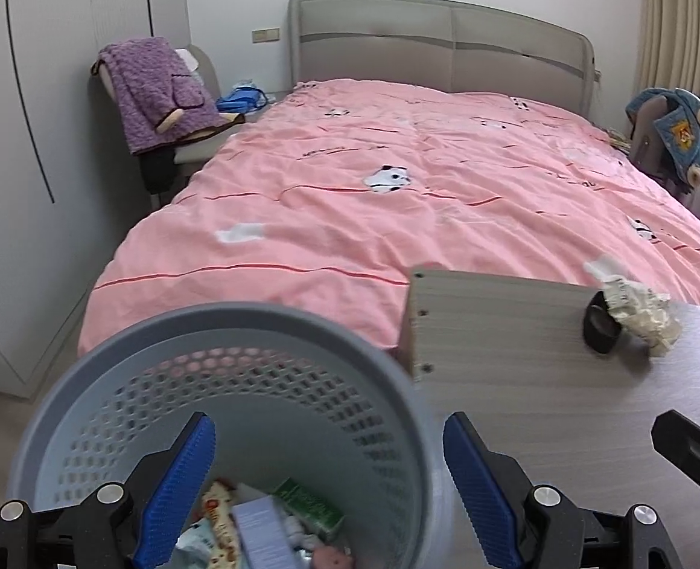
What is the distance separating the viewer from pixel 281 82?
207.4 cm

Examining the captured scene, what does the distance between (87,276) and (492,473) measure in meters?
1.580

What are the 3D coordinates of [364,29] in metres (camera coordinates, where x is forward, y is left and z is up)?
(1.757, -0.105, 1.466)

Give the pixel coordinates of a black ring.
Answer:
[601, 331]

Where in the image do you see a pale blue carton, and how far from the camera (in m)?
(276, 566), 0.274 m

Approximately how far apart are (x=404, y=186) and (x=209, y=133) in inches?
40.56

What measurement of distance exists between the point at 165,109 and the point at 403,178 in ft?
3.141

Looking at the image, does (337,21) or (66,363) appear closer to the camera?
(66,363)

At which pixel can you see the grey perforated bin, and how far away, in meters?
(230, 336), 0.266 meters

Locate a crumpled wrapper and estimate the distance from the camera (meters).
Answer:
(640, 309), 0.244 meters

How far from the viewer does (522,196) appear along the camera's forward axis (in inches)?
25.14

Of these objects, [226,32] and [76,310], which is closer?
[76,310]

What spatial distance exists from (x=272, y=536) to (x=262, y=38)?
8.154 ft

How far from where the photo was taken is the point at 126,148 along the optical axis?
140.0cm

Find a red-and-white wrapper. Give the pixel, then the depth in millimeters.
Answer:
[222,542], 281 millimeters

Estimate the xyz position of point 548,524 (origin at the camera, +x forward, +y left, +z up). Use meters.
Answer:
(0.059, -0.044, -0.049)

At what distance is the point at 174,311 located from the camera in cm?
25.4

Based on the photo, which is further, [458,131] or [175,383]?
[458,131]

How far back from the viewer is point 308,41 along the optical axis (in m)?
1.807

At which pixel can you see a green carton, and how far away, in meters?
[309, 509], 0.339 meters

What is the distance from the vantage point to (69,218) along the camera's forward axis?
1089mm

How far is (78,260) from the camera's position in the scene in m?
1.162

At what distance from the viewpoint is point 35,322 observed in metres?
0.924
